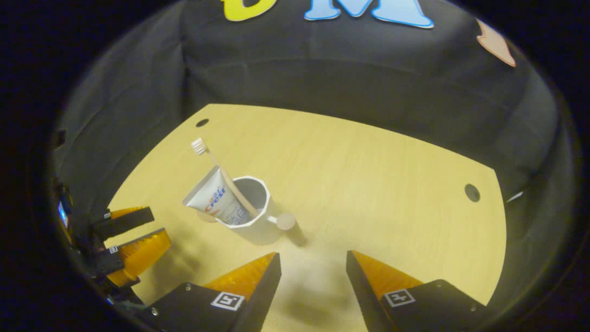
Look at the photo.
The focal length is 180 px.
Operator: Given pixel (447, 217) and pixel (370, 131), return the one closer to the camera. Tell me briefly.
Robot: Looks like pixel (447, 217).
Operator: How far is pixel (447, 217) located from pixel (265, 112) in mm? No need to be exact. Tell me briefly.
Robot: It comes to 595 mm.
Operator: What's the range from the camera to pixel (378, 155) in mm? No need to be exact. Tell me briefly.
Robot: Looks like 356 mm.
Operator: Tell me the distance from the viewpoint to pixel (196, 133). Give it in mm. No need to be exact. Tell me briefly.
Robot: It's about 524 mm away.
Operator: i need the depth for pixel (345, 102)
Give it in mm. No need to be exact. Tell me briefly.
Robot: Somewhere near 469 mm.
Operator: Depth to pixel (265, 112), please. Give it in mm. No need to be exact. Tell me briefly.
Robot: Looks like 556 mm.
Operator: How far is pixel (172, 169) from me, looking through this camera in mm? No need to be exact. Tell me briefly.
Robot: It's about 406 mm away.
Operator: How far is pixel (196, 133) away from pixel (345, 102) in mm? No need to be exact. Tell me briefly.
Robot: Straight line: 492 mm.
